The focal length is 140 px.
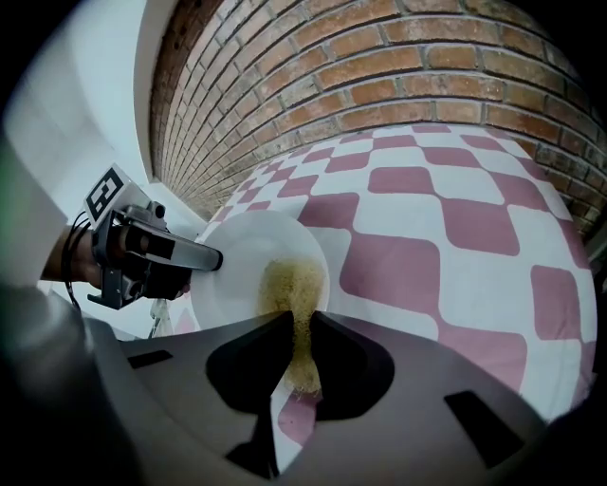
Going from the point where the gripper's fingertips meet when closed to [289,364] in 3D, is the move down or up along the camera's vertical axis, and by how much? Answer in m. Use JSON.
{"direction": "down", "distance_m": 0.048}

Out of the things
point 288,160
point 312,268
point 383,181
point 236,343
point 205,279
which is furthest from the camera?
point 288,160

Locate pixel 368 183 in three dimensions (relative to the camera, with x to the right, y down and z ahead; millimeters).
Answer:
(94, -81, 183)

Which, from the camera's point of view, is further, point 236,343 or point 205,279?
point 205,279

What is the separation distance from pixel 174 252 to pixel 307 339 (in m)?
0.14

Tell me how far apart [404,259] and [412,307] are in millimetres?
40

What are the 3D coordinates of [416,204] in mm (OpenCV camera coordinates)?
(125, -40, 129)

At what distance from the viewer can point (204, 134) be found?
522 millimetres

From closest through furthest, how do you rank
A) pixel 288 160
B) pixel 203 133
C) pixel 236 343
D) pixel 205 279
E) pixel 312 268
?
1. pixel 236 343
2. pixel 312 268
3. pixel 205 279
4. pixel 288 160
5. pixel 203 133

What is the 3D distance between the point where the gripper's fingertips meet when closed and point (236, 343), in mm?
57

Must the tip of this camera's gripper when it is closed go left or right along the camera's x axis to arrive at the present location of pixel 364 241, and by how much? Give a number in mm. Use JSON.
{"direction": "right", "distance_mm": 70}

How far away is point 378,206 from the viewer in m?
0.15

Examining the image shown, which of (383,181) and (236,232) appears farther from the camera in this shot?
(383,181)

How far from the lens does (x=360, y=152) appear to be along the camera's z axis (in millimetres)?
244

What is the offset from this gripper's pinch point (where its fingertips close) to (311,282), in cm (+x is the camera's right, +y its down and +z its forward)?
(1.4, -2.3, -0.4)

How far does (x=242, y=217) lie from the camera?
151 millimetres

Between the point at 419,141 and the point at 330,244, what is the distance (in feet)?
0.86

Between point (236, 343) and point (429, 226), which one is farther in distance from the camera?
point (429, 226)

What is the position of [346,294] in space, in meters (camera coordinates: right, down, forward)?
(0.039, 0.046, 0.116)

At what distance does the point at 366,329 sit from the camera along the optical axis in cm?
6.9

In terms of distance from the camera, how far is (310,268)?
108 millimetres

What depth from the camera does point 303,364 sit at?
0.10 metres

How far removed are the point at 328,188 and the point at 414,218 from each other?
13.6 cm

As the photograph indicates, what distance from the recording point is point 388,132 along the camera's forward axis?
0.25 m

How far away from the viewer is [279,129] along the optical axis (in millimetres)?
396

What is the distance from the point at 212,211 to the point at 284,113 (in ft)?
5.12

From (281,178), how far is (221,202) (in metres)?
1.08
